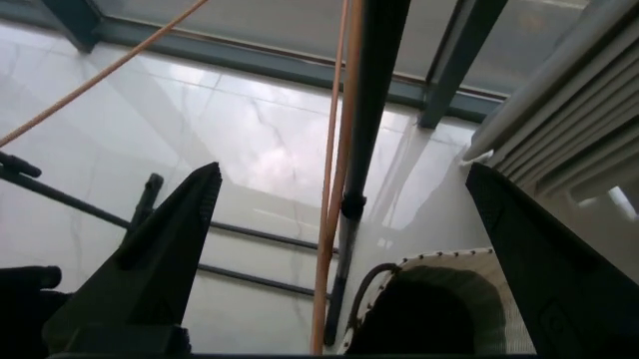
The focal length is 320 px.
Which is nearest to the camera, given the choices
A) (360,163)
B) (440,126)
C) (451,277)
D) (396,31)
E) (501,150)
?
(396,31)

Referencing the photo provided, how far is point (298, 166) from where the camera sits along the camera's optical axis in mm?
1174

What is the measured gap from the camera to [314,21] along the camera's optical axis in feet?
3.64

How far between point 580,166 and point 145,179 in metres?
1.42

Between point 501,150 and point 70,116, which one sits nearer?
point 501,150

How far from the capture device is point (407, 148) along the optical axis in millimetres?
1182

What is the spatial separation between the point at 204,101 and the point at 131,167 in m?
0.37

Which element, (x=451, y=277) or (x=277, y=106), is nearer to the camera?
(x=451, y=277)

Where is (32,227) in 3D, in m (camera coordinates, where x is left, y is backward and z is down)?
(1.015, -1.135, 0.171)

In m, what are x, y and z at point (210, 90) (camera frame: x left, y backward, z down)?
(0.428, -1.292, -0.361)

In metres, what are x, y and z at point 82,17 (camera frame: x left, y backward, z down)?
(0.952, -1.291, -0.662)

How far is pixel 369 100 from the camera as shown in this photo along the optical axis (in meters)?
0.21

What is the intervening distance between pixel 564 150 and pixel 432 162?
0.39 meters

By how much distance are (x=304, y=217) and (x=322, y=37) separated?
65.2cm

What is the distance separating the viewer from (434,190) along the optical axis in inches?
44.36

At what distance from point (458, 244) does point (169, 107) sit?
46.77 inches

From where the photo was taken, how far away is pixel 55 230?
44.38 inches

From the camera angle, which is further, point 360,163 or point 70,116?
point 70,116

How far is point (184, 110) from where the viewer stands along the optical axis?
126.8 centimetres

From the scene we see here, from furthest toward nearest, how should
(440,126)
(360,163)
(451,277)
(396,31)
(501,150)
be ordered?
(440,126) > (501,150) > (451,277) > (360,163) > (396,31)

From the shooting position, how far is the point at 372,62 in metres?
0.18

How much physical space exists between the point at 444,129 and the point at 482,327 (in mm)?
697

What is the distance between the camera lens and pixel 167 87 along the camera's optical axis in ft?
4.29
